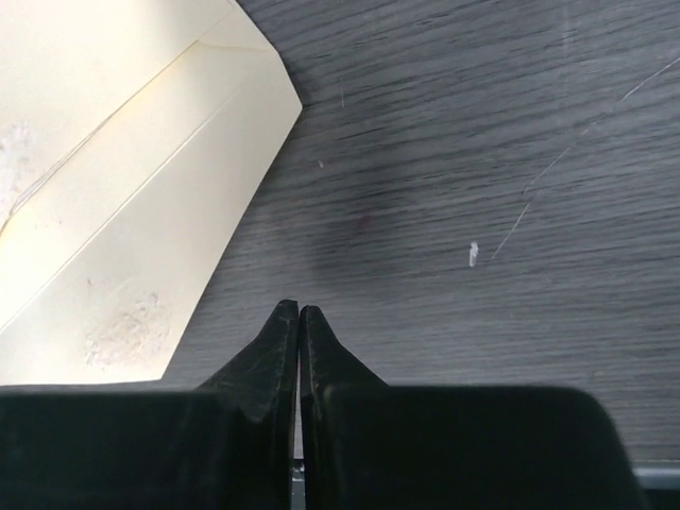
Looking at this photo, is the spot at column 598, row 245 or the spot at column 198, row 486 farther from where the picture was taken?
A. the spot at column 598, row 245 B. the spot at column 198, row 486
A.
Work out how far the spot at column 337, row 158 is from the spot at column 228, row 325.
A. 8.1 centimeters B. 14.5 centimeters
A.
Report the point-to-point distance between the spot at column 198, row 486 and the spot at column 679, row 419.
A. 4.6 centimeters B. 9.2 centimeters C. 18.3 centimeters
C.
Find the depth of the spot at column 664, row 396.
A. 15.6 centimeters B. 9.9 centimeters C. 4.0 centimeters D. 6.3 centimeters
A.
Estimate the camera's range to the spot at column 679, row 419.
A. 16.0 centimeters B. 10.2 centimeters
A.
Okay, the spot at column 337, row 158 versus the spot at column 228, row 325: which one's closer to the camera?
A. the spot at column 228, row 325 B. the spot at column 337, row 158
B.
